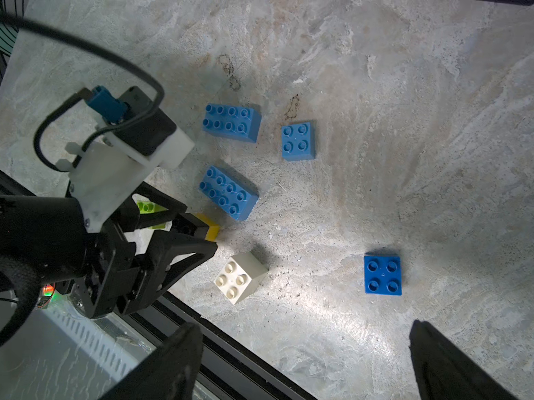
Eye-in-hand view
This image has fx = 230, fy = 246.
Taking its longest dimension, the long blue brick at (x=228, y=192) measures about 0.07 m.
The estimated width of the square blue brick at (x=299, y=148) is 0.03 m.
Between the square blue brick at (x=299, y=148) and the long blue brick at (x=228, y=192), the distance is 0.09 m.
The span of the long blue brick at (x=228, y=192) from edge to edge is 0.03 m.
